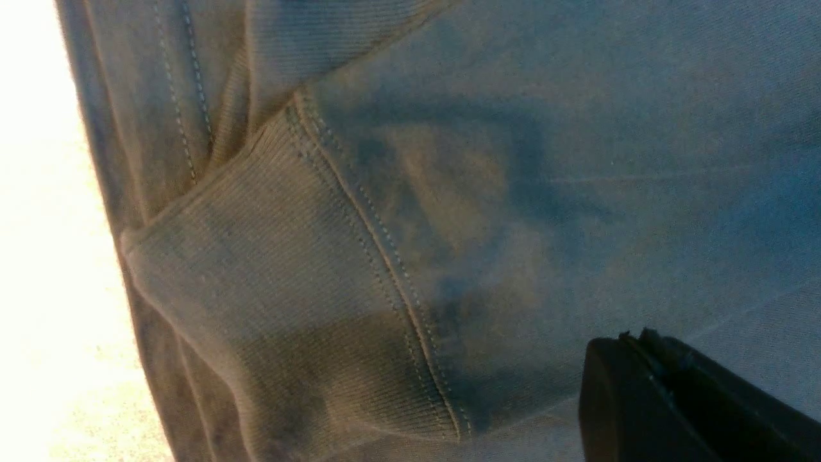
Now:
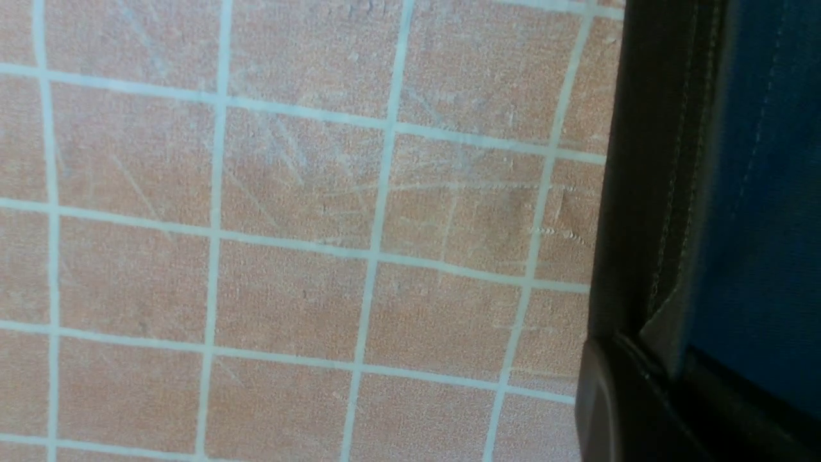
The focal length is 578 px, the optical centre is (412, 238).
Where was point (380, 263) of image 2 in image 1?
out of view
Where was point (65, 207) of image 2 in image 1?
out of view
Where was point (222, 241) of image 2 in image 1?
out of view
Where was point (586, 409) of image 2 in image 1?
on the gripper
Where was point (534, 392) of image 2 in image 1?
out of view
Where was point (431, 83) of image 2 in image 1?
out of view
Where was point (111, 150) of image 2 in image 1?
out of view
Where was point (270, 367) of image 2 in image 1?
out of view
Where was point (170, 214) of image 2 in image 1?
out of view
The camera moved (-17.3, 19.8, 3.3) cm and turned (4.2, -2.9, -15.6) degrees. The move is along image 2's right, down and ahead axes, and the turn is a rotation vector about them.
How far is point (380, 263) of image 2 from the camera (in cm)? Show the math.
Same point in image 1: out of view, so can't triangulate
Depth by eye ≈ 18.1 cm
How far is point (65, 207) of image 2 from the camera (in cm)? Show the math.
Same point in image 1: out of view, so can't triangulate
Depth by eye ≈ 17.4 cm
